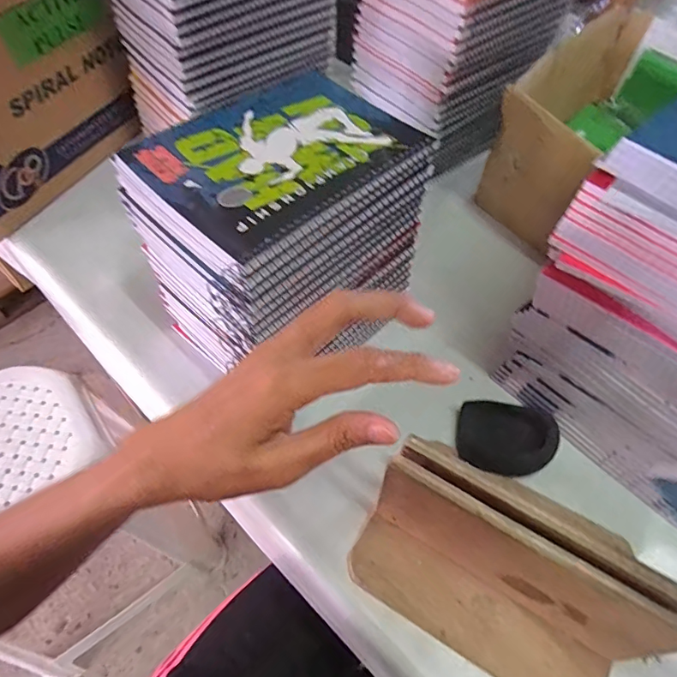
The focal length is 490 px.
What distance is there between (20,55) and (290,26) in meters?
0.292

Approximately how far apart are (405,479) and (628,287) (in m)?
0.199

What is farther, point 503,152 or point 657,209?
point 503,152

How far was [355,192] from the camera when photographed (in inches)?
13.76

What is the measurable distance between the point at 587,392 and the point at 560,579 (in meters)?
0.168

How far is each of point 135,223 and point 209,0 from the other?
8.65 inches

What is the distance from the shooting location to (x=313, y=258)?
1.169ft

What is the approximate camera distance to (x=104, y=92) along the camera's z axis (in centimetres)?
58.9

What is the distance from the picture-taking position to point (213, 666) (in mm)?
461

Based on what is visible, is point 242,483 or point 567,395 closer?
point 242,483

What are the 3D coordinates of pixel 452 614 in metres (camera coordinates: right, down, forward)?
(0.086, 0.210, 0.374)

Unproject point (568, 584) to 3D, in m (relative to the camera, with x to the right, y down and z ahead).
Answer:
(0.147, 0.157, 0.313)

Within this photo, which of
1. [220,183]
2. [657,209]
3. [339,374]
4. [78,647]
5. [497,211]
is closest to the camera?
[339,374]

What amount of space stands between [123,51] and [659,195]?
22.68 inches

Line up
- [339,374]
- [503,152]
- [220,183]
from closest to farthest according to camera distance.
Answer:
1. [339,374]
2. [220,183]
3. [503,152]

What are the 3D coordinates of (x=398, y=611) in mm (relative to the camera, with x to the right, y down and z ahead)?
(45, 209, 376)

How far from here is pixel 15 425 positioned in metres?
0.695

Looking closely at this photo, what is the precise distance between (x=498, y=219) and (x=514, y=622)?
44.0 cm

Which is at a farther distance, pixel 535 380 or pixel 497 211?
pixel 497 211

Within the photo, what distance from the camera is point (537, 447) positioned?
1.394 feet

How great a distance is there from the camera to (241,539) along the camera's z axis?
1119 mm

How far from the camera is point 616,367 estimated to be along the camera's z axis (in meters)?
0.384

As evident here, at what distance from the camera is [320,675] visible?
529mm
